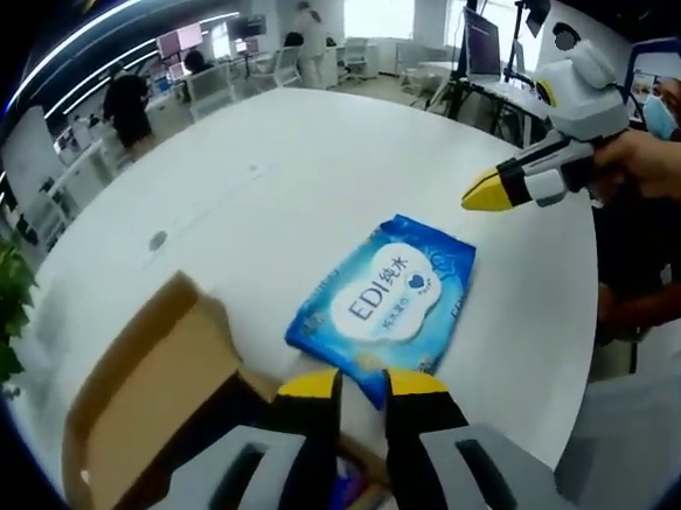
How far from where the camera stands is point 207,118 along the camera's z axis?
72.0 cm

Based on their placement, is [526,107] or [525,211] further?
[526,107]

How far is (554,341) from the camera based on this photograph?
0.18m

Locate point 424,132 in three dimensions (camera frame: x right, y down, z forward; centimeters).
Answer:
(18.2, -27.6, 47.9)

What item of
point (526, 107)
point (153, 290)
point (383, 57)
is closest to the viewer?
point (153, 290)

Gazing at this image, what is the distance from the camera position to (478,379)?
17.7 cm

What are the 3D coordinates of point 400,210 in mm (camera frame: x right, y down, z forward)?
(79, -60, 319)

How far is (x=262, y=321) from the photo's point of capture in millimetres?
233

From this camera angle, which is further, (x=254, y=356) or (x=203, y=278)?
(x=203, y=278)

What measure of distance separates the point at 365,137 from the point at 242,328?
0.42 m

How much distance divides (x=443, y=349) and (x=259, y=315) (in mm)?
176

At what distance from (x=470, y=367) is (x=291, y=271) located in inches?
8.22

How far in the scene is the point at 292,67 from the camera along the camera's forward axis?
2.36 m

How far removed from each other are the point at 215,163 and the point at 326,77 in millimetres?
3666

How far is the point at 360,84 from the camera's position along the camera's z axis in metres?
3.46

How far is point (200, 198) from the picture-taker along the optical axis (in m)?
0.38

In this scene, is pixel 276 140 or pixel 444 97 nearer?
pixel 276 140

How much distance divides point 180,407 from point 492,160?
0.62 m

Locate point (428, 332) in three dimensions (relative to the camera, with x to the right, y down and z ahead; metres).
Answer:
(0.070, 0.062, 0.182)

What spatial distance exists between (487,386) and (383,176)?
0.32m

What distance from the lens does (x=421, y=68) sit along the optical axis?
1663 mm

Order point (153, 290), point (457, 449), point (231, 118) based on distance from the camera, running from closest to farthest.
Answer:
1. point (457, 449)
2. point (153, 290)
3. point (231, 118)

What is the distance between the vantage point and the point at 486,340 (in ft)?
0.66
